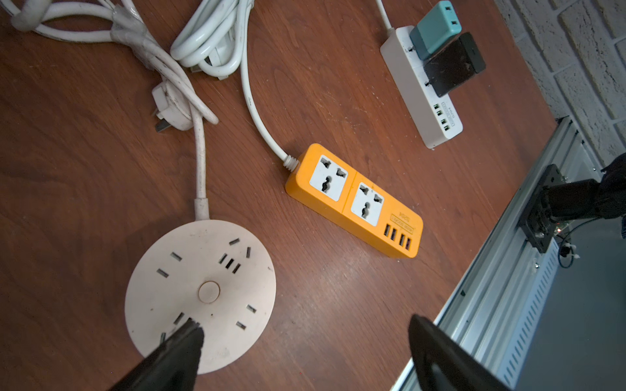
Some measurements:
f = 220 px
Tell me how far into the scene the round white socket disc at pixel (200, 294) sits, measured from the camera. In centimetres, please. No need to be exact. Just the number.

16

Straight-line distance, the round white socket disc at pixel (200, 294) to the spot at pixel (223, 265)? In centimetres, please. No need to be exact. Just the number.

2

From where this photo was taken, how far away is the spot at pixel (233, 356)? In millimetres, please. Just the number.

158

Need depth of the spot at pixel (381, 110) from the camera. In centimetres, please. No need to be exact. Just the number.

30

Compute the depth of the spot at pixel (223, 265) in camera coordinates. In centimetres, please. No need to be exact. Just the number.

17

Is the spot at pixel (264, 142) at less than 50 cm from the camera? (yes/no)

Yes

